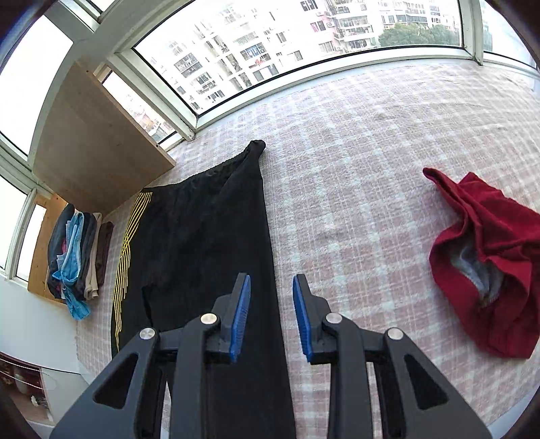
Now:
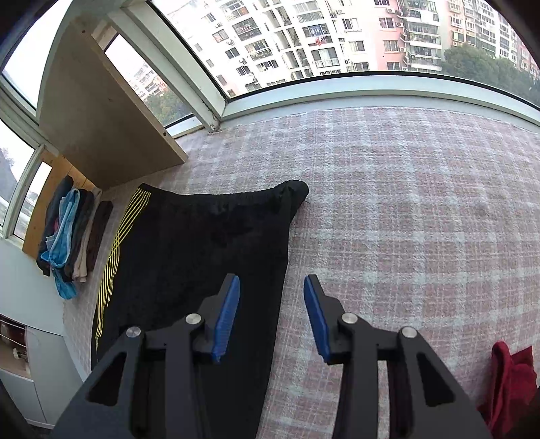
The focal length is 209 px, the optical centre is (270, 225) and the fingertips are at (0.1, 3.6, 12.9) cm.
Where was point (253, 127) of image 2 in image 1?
[221, 128]
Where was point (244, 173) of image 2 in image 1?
[222, 153]
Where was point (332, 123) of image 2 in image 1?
[272, 108]
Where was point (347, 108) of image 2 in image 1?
[282, 97]
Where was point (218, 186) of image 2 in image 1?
[205, 167]
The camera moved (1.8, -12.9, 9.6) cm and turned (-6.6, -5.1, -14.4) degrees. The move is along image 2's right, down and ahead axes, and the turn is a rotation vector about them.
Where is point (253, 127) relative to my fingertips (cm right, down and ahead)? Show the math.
Match in image 1: (221, 128)
Lens distortion: too large to triangulate
Depth ≈ 31.3 cm
Right of the camera ≈ -2.8 cm
Down from the camera ≈ -15.9 cm
Offset = (right, down, depth) − fingertips = (-2.8, -15.9, 31.3) − (0.1, 3.6, 12.9) = (-2.9, -19.5, 18.4) cm
If I closed now, would that point be between the fingertips? no
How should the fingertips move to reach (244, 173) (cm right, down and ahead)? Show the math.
Match in image 1: (222, 153)
Lens distortion: too large to triangulate
Depth ≈ 27.4 cm
Right of the camera ≈ -3.6 cm
Down from the camera ≈ -7.0 cm
Offset = (right, down, depth) − fingertips = (-3.6, -7.0, 27.4) − (0.1, 3.6, 12.9) = (-3.7, -10.6, 14.5) cm
If I closed now, would that point be between the fingertips? no
